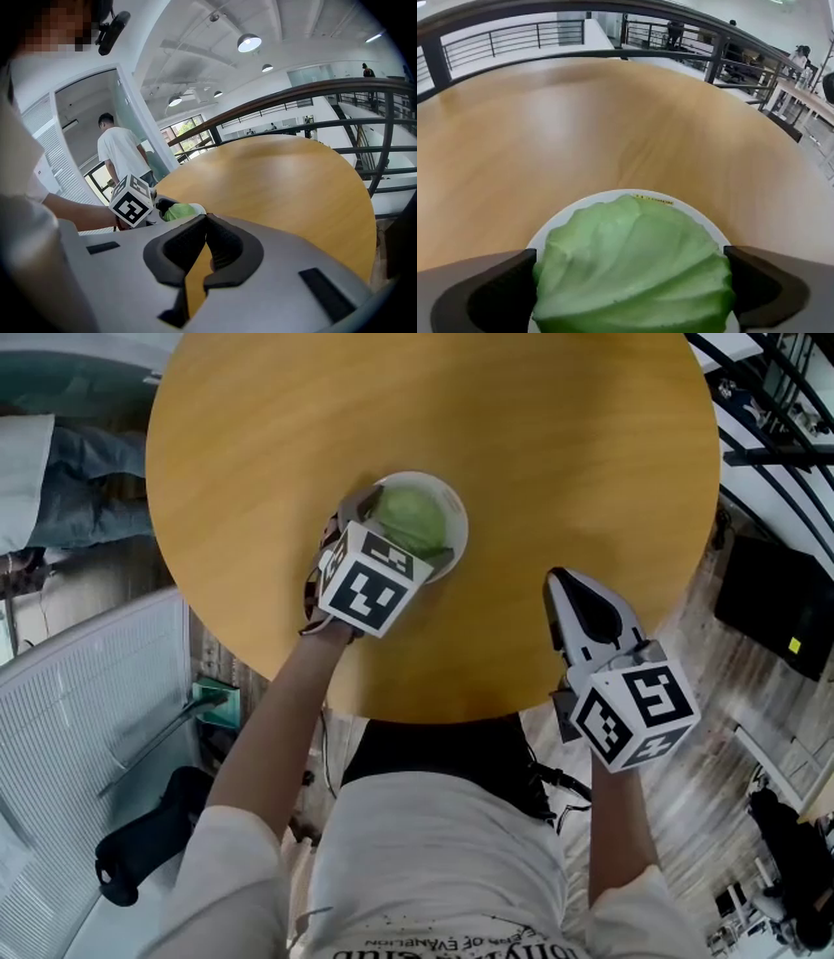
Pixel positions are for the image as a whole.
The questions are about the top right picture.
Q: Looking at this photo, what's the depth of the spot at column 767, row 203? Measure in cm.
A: I'd estimate 14.1 centimetres.
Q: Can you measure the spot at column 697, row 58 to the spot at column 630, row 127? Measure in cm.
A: Close to 91.1 centimetres.
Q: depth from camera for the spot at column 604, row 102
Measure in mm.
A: It's roughly 261 millimetres from the lens.
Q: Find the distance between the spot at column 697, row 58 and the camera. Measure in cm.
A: Its depth is about 80.5 centimetres.
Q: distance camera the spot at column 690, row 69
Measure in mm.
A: The spot at column 690, row 69 sits about 3765 millimetres away.
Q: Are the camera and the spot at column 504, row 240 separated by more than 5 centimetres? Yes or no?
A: yes
